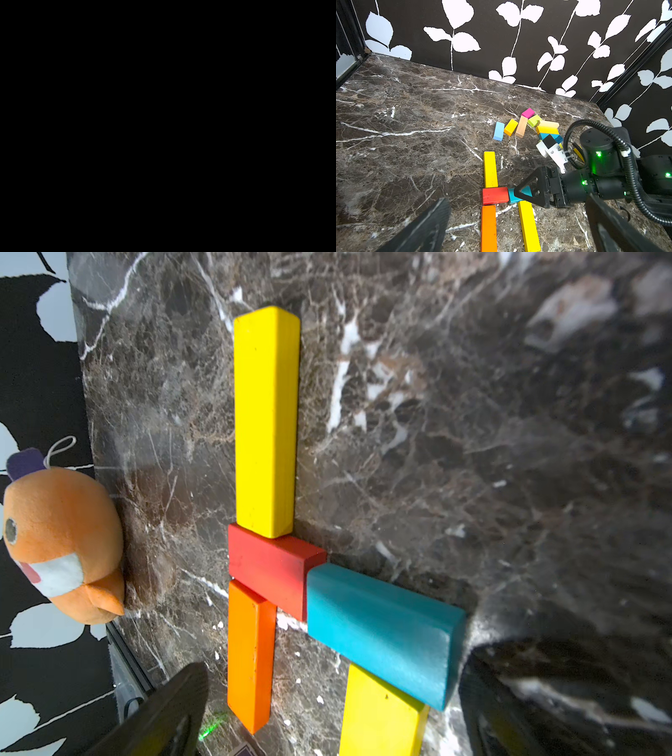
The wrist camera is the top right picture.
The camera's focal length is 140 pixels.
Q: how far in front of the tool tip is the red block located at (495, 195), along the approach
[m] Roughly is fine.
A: approx. 0.15 metres
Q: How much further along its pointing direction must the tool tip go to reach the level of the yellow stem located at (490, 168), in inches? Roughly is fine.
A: approx. 8 inches
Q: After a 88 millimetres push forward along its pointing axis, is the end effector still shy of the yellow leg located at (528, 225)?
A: yes
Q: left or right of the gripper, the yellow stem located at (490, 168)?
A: left
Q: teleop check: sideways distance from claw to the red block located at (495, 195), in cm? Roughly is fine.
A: 5 centimetres to the left
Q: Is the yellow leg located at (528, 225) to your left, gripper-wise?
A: no
